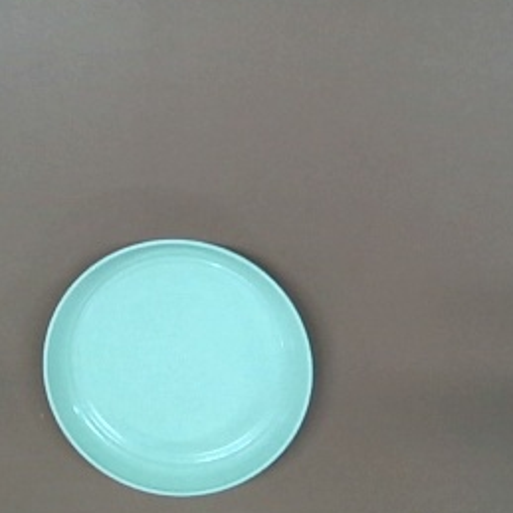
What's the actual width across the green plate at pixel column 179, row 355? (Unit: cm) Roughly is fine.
20 cm.
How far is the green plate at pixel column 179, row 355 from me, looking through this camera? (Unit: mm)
580 mm.
